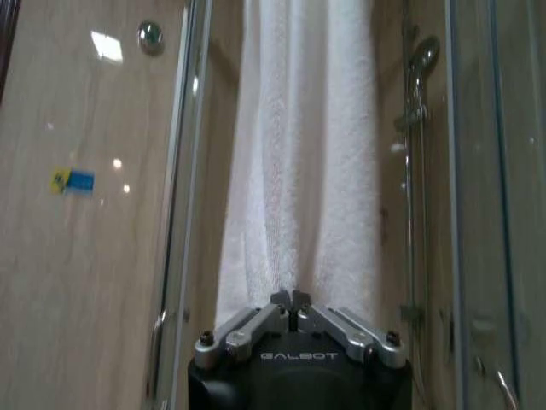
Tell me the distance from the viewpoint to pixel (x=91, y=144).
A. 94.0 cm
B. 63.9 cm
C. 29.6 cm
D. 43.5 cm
A
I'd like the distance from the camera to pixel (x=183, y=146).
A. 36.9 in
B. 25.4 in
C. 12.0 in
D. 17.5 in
B
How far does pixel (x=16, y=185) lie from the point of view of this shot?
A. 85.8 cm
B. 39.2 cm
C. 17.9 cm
A
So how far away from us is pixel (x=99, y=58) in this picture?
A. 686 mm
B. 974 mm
B
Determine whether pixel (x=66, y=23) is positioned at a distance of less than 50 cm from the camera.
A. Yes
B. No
B
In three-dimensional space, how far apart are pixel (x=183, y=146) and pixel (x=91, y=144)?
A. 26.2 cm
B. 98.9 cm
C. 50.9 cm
C
